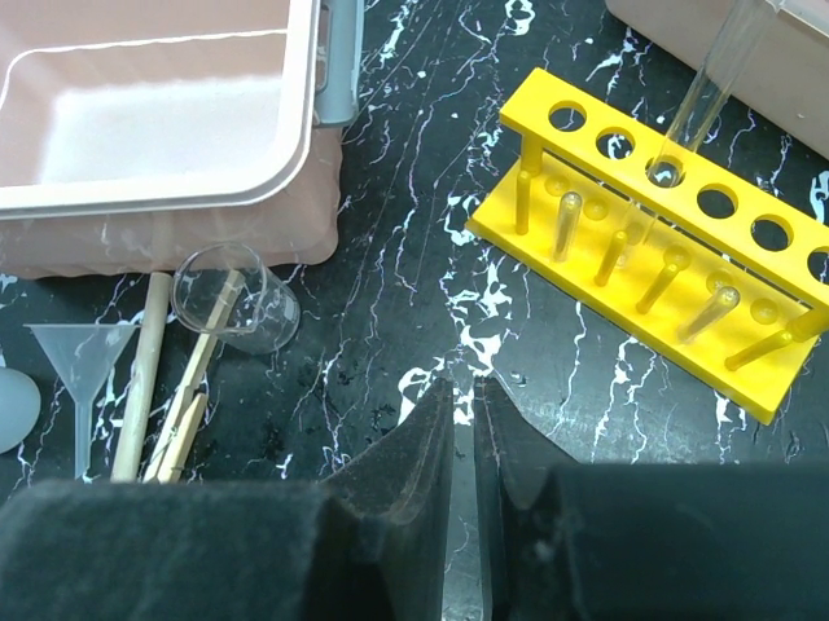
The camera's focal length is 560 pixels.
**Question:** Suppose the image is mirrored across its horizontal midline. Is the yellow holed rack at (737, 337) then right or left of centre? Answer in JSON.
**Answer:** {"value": "right"}

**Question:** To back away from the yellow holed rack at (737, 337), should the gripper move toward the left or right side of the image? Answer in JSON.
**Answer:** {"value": "left"}

